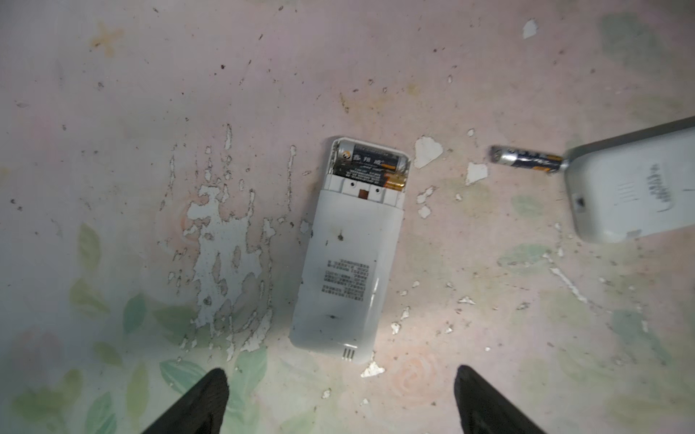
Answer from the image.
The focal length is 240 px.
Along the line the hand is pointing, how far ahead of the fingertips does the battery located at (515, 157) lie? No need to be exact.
9 cm

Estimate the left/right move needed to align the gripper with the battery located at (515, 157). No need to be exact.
11 cm right

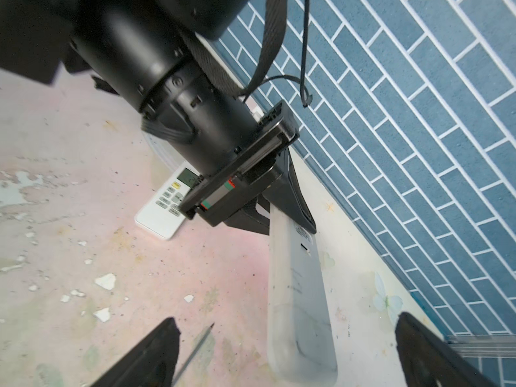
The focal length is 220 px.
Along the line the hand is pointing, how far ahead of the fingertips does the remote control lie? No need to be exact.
22 cm

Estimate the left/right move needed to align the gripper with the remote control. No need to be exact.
18 cm left

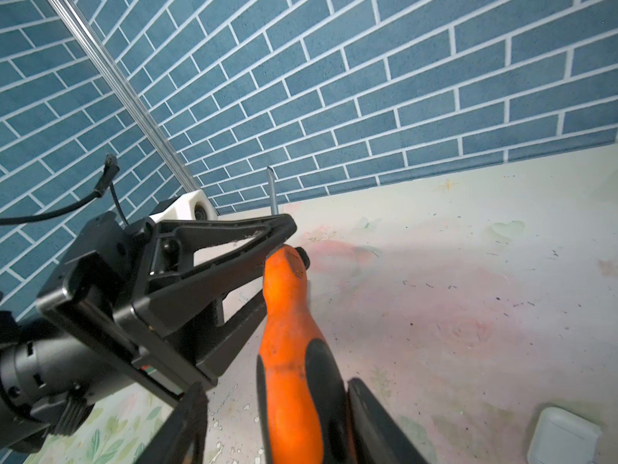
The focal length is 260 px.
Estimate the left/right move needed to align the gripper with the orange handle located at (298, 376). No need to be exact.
1 cm right

